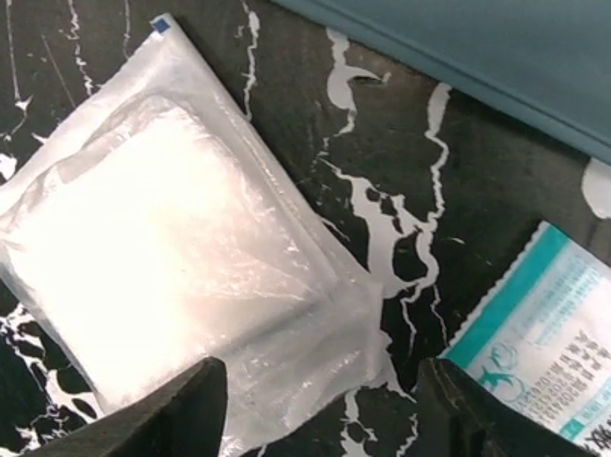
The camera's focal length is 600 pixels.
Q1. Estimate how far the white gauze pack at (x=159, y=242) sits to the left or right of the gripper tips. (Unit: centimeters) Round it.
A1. Left: 4 centimeters.

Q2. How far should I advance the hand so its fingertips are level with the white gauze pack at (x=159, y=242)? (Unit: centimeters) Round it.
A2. About 3 centimeters.

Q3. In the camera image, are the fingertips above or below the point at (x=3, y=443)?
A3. In the camera image, the fingertips are above the point at (x=3, y=443).

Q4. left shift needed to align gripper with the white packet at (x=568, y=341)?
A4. No.

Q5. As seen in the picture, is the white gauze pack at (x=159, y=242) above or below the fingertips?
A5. In the picture, the white gauze pack at (x=159, y=242) is above the fingertips.

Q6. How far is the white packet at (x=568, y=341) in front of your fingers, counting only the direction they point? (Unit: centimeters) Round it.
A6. About 1 centimeter.

